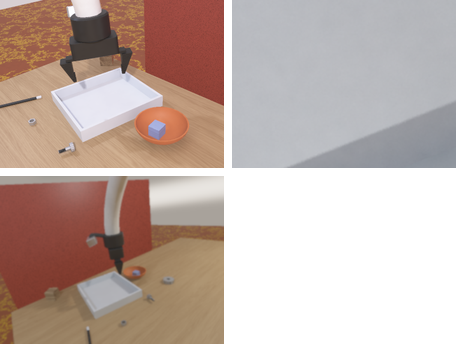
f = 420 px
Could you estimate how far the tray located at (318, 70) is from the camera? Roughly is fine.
22 cm
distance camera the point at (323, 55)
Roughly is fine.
22 cm
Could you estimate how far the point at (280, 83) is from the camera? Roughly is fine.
22 cm
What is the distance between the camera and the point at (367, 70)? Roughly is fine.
23 cm
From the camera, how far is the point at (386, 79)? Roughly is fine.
23 cm
